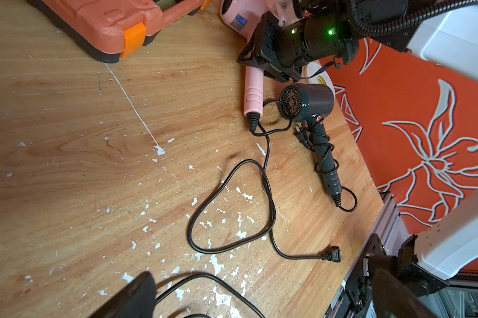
- left or right from the gripper to the orange tool case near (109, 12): left
- side shift to align with the pink hair dryer: left: 0.03m
- forward gap from fingertips along the gripper's pointing direction to the orange tool case: 0.21m
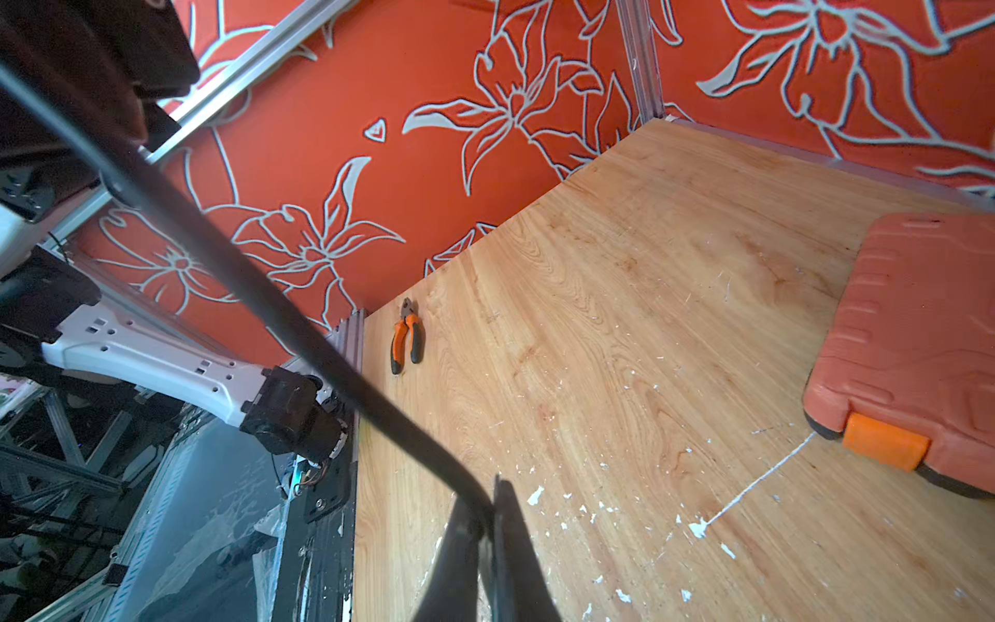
- left or right from the gripper to the orange case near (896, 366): right
- forward gap from fingertips along the gripper's pointing direction to the orange case: 0.15m
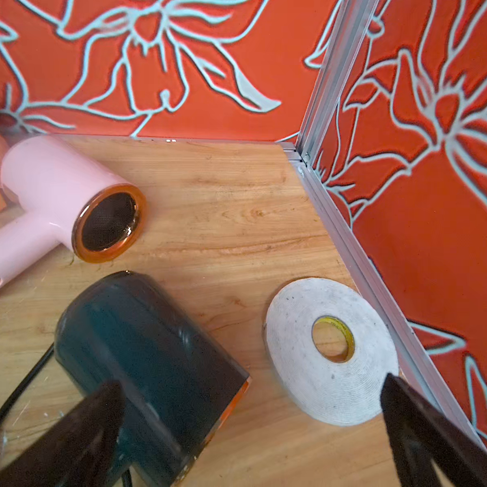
- left or right from the gripper to the pink hair dryer: left
- forward gap from fingertips along the gripper's pointing direction to the pink hair dryer: 0.14m
